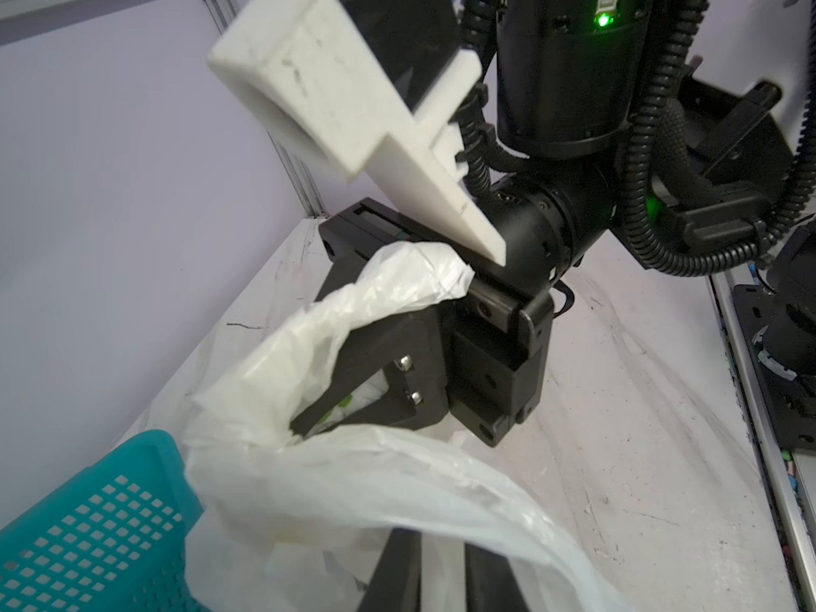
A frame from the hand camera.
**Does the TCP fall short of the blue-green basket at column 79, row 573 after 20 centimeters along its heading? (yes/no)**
no

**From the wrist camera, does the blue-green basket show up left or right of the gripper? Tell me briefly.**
Left.

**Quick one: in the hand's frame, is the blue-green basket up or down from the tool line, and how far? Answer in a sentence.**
Shift 24.7 centimeters down to line up.

